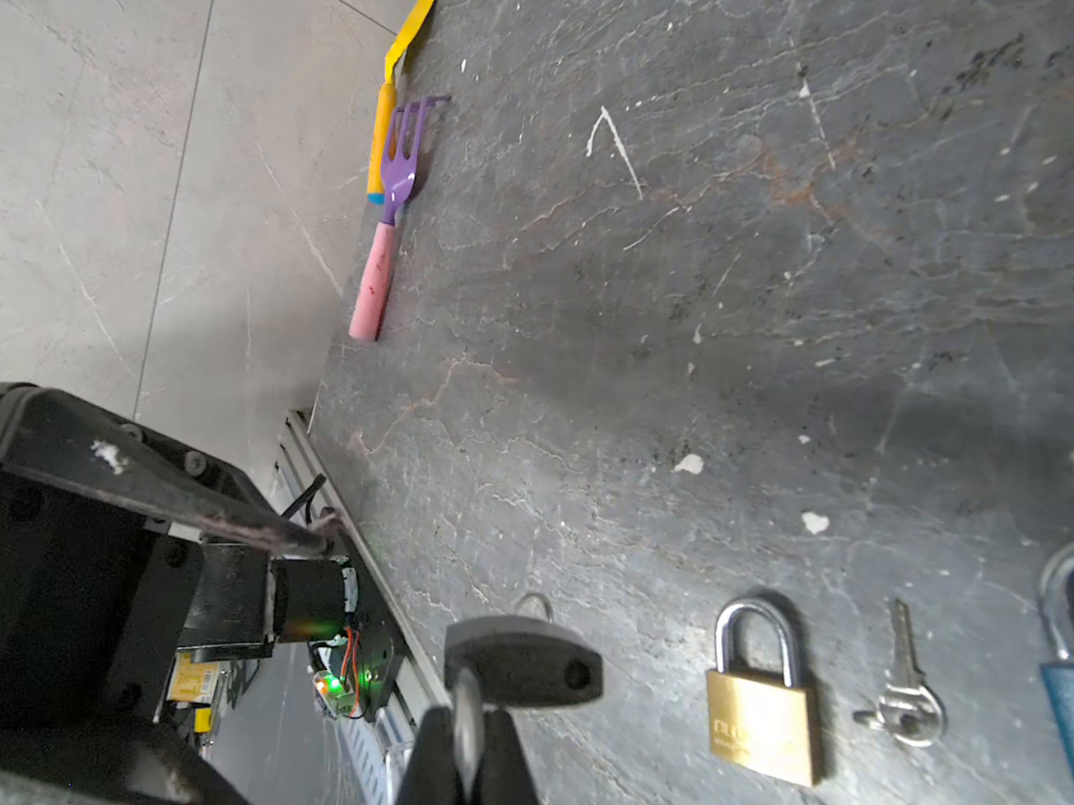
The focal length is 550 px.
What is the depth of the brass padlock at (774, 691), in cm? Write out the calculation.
Real size ≈ 3.4 cm
Endpoints: (707, 695), (811, 689)
Size in pixels = √((811 − 707)² + (695 − 689)²) = 104 px
Depth = focal length × real size / size in pixels = 550 × 3.4 / 104 = 18.0 cm
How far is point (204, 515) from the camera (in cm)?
12.5
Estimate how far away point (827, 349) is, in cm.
19.3
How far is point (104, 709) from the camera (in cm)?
15.5
